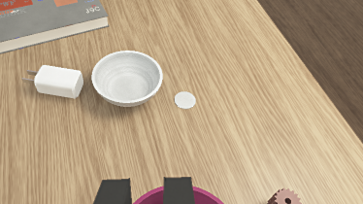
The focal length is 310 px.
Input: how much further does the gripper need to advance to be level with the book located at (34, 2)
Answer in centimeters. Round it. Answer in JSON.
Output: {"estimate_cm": 35}
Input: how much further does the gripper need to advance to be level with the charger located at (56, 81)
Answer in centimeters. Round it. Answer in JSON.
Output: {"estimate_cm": 23}
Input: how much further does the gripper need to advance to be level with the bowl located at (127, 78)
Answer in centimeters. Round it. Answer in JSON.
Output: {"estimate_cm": 27}
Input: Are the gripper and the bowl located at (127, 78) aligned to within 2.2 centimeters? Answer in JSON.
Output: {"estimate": false}
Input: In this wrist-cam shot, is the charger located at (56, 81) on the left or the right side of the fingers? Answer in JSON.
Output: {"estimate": "left"}
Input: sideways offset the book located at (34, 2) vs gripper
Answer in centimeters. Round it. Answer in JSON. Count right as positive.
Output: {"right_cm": -18}
